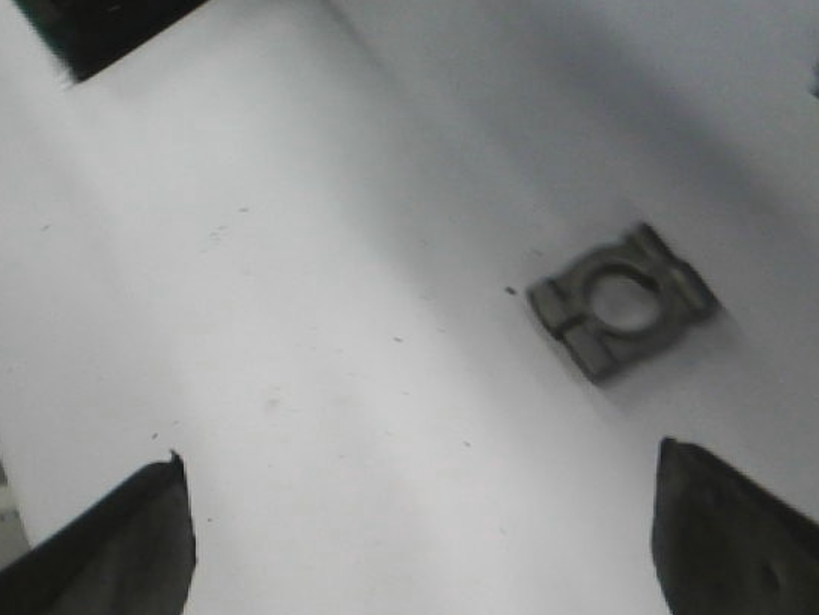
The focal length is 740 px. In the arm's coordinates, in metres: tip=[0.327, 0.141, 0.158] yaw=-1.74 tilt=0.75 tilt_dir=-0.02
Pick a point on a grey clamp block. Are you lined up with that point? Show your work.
Grey clamp block: at (601, 345)
Spot straight below the gripper: (490, 561)
Offset right in the picture ≈ 0.045 m
Offset up in the picture ≈ 0.070 m
Picture right, in the arm's axes = (cos(yaw), sin(yaw)) = (cos(-1.74), sin(-1.74)) = (-0.168, -0.986)
Picture up, in the arm's axes = (-sin(yaw), cos(yaw)) = (0.986, -0.168)
Move = offset right · picture right + offset up · picture up = 0.045 · (-0.168, -0.986) + 0.070 · (0.986, -0.168) = (0.061, -0.056) m
Target = tip + move = (0.327, 0.141) + (0.061, -0.056) = (0.388, 0.085) m
Distance to move = √(0.061² + (-0.056)²) = 0.083 m
Lined up (within 0.02 m)? 0.083 ≥ 0.02, so no
